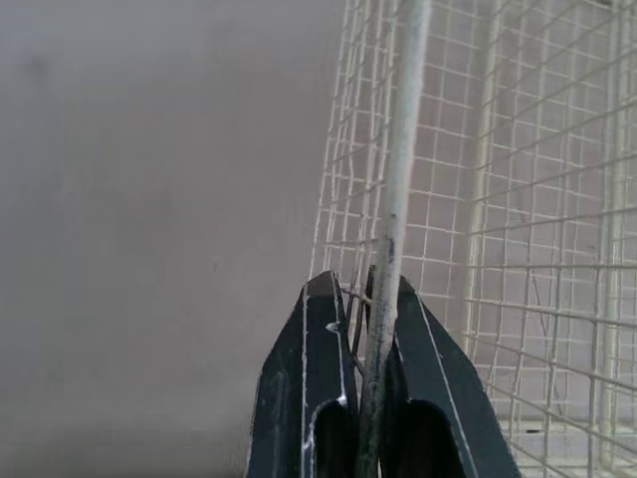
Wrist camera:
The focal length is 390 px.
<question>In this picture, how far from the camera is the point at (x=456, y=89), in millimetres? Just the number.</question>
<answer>190</answer>
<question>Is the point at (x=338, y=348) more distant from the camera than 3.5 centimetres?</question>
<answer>yes</answer>
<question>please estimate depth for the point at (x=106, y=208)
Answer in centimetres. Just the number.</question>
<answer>15.1</answer>
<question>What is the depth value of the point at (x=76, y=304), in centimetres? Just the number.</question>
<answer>14.7</answer>
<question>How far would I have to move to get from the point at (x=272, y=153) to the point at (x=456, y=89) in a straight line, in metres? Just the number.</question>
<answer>0.098</answer>
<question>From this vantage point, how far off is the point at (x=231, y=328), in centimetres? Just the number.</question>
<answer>16.0</answer>
